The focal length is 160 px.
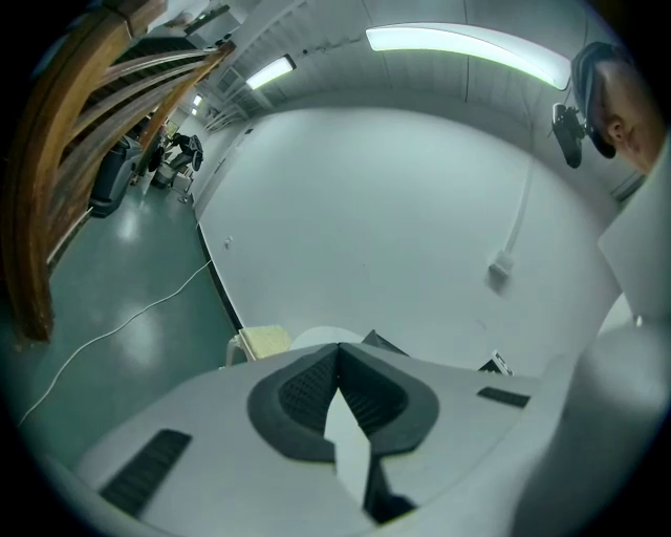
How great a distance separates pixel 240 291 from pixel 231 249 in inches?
18.30

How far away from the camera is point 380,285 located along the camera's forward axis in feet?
2.325

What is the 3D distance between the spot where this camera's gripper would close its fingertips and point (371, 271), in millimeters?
650

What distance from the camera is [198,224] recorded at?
1880mm

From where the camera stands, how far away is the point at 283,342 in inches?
28.88

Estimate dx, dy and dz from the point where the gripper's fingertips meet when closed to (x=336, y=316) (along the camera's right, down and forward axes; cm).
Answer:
(-0.9, 19.0, 65.5)

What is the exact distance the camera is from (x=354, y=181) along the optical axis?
883 millimetres

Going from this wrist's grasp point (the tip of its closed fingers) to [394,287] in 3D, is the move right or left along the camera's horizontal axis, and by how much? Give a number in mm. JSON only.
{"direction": "right", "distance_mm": 254}

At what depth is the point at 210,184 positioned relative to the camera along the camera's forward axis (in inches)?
83.36

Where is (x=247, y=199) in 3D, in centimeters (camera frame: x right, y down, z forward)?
(-86.6, -66.5, 136.9)

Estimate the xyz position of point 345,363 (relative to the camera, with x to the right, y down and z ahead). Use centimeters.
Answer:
(0.6, 6.4, 9.5)

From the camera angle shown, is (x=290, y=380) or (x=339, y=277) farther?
(x=339, y=277)

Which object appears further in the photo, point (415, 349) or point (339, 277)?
point (339, 277)

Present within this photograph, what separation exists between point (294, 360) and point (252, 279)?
116.3cm

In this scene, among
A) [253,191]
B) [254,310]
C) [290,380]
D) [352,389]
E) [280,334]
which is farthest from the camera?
[253,191]

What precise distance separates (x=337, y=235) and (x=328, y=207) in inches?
8.17

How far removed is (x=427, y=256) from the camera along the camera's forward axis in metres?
0.646

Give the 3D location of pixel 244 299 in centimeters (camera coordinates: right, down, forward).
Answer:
(-68.4, 24.1, 107.8)

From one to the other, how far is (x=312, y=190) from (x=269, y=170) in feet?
2.339

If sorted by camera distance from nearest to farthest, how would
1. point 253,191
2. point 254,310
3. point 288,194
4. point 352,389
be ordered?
1. point 352,389
2. point 254,310
3. point 288,194
4. point 253,191

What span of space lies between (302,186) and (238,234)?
0.748m

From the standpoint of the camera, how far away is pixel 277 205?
113.8 centimetres

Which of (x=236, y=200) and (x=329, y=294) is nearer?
(x=329, y=294)

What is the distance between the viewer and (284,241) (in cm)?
101.5

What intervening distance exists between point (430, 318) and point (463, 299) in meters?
0.164

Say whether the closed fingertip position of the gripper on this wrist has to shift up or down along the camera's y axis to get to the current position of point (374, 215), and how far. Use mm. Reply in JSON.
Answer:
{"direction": "up", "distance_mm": 324}

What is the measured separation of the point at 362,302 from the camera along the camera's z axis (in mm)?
726
